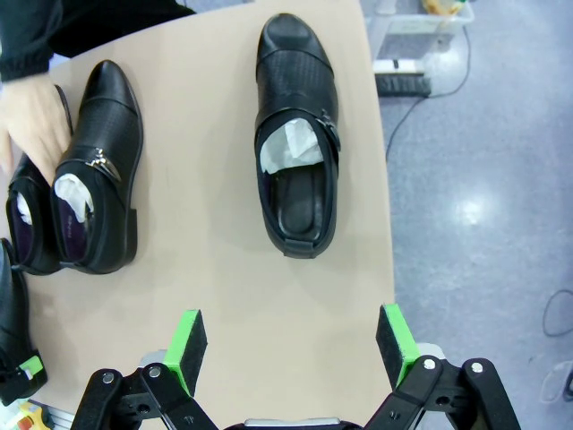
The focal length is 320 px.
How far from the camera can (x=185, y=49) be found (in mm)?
363

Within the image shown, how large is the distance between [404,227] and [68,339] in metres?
1.16

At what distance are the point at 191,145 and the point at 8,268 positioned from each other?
374 millimetres

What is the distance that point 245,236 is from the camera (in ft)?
1.21

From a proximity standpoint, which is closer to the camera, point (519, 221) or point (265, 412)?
point (265, 412)

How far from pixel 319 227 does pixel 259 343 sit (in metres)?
0.18

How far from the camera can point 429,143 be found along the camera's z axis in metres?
1.20

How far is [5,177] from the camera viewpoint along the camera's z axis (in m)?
0.41

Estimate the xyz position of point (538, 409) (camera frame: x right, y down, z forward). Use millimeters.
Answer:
(1373, 1025, 1157)

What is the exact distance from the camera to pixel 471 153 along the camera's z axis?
1.18 meters

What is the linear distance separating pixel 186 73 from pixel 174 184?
14.2cm

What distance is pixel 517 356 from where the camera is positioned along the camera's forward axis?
1.17m

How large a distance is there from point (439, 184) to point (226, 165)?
1.07 m

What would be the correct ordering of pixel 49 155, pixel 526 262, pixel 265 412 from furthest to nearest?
pixel 526 262 → pixel 265 412 → pixel 49 155

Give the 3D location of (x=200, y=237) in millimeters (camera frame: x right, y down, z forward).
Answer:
(-102, 19, 376)

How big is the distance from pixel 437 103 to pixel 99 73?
1242mm

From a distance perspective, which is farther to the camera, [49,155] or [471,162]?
[471,162]

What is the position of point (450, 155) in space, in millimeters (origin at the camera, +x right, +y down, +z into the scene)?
(665, -268, 1187)

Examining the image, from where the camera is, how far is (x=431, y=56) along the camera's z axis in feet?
3.85

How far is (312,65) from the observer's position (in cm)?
30.9

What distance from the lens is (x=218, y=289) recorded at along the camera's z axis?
37.7cm

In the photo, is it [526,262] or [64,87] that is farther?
[526,262]

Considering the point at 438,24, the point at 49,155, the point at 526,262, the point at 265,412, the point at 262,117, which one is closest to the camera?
the point at 262,117
